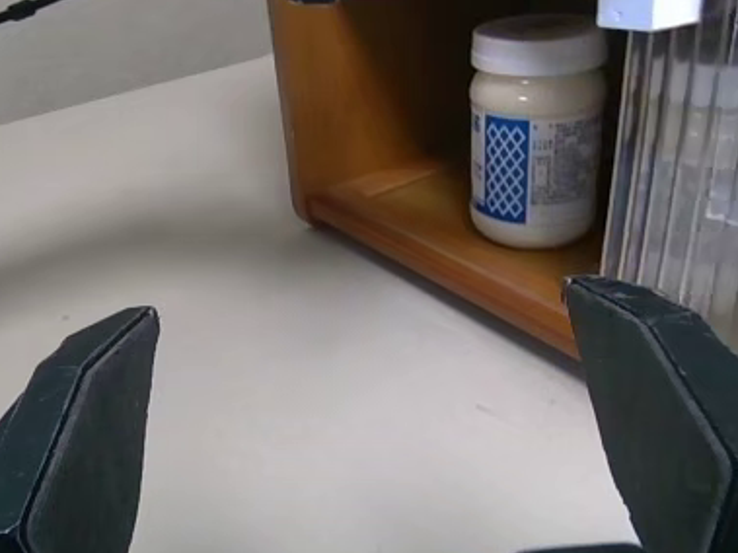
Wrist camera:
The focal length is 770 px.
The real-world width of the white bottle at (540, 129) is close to 5 centimetres.
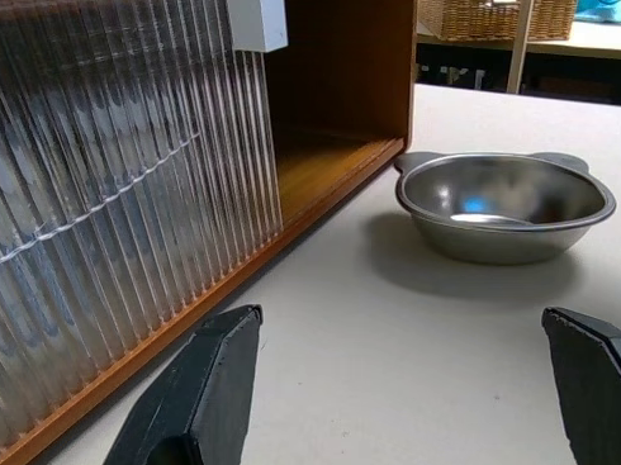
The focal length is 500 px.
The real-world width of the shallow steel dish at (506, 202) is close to 14 centimetres.
